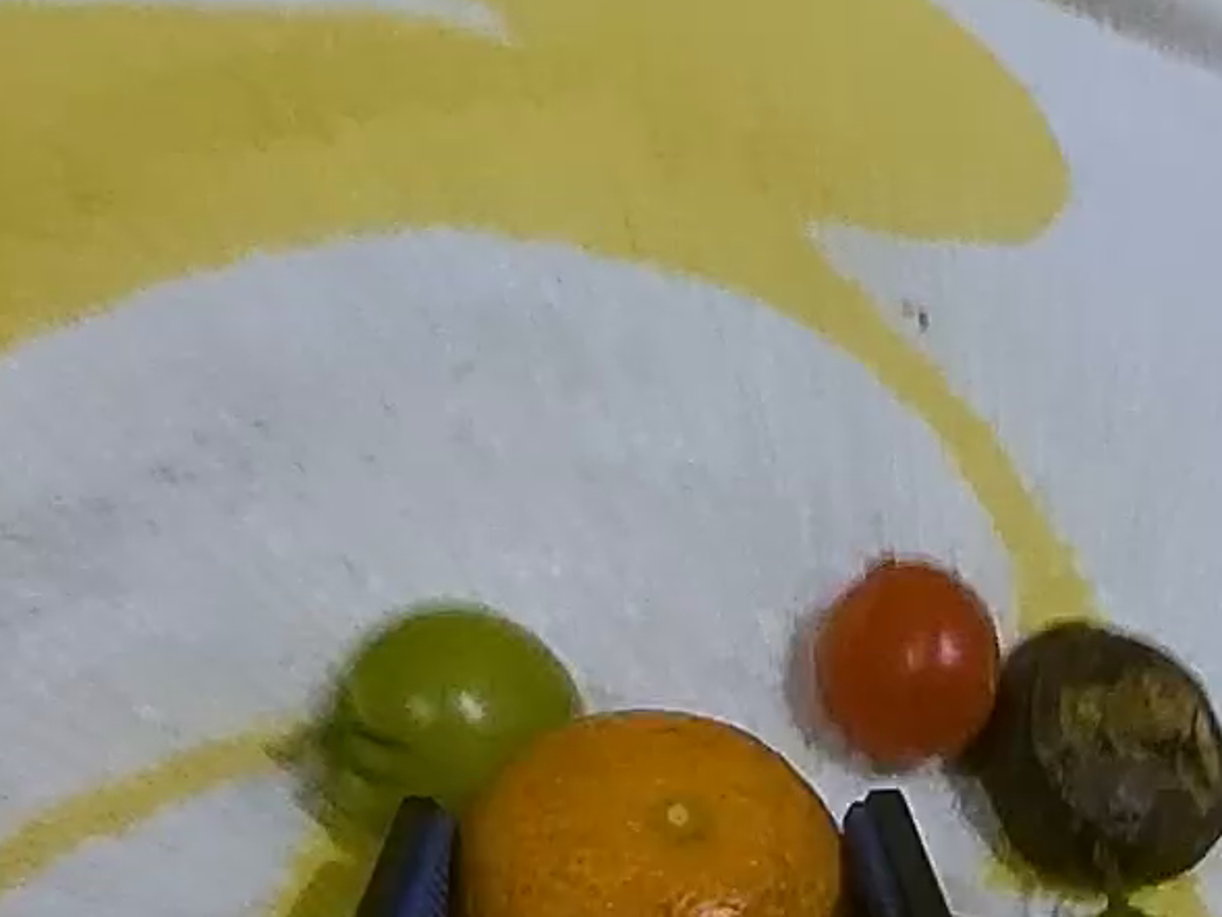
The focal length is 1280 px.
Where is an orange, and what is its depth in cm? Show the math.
Location: (646, 872)
Edge pixels: (461, 912), (841, 912)
Span in pixels = 841 − 461 = 380 px
Physical span ≈ 3.5 cm
Depth = focal length × physical span ÷ span in pixels = 1280 × 3.5 ÷ 380 = 11.8 cm
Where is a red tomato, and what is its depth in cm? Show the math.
Location: (899, 646)
Edge pixels: (840, 596), (977, 733)
Span in pixels = √((977 − 840)² + (733 − 596)²) = 194 px
Physical span ≈ 2.7 cm
Depth = focal length × physical span ÷ span in pixels = 1280 × 2.7 ÷ 194 = 17.8 cm
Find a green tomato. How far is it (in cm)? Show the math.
Location: (438, 693)
Edge pixels: (326, 797), (527, 632)
Span in pixels = √((527 − 326)² + (797 − 632)²) = 260 px
Physical span ≈ 2.9 cm
Depth = focal length × physical span ÷ span in pixels = 1280 × 2.9 ÷ 260 = 14.3 cm
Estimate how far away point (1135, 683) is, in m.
0.170
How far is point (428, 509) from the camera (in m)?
0.171
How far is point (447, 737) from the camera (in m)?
0.133
